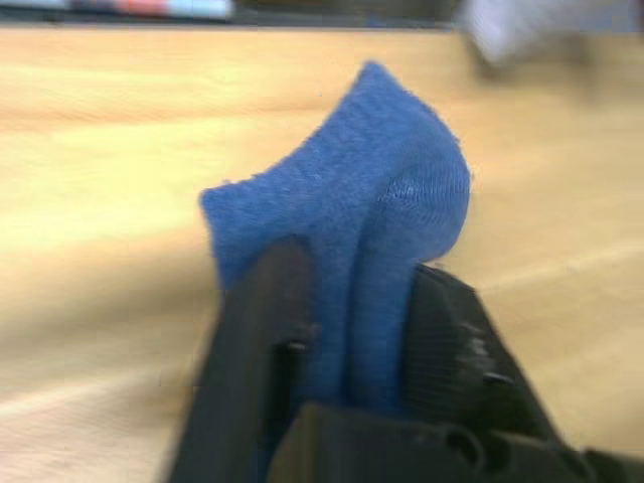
Operator: Please compute the straight-line distance between the surface at 534,407 and the surface at 326,262. I need it in inches.
Robot: About 2.0 in
Operator: So how far away from us is the surface at 326,262 in this picture? I need it in inches.
Robot: About 3.8 in
Operator: In this image, which is closer: the surface at 435,311 or the surface at 355,146?
Robot: The surface at 435,311
Operator: Camera distance of the surface at 534,407? I need it in inches.
Robot: About 2.5 in
